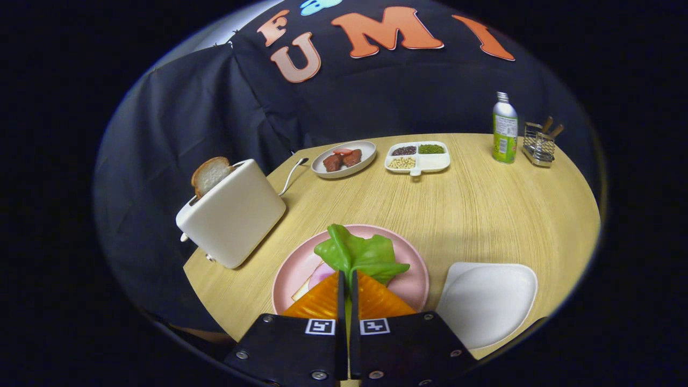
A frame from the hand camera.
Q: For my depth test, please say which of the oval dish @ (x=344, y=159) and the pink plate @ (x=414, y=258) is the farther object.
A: oval dish
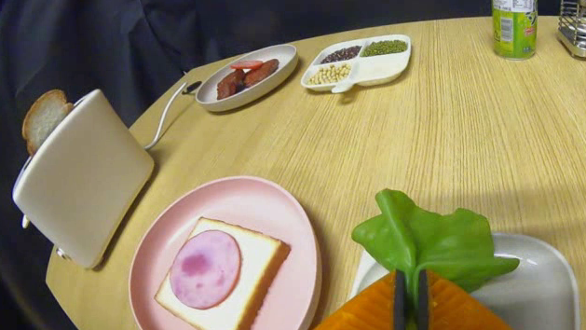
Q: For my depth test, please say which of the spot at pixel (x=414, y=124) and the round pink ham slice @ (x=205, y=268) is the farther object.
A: spot at pixel (x=414, y=124)
